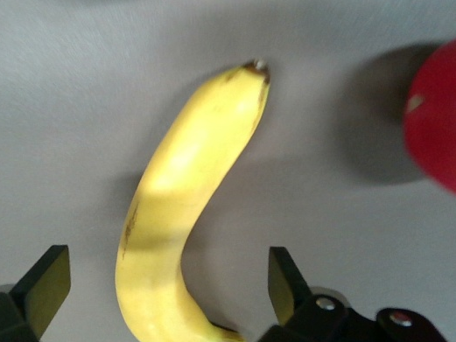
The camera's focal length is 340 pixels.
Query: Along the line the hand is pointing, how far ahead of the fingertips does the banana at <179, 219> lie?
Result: I'd say 0.7 centimeters.
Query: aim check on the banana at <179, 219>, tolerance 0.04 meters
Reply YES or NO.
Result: YES
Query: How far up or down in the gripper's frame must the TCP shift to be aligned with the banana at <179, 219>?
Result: It's 2.0 centimeters up in the gripper's frame.
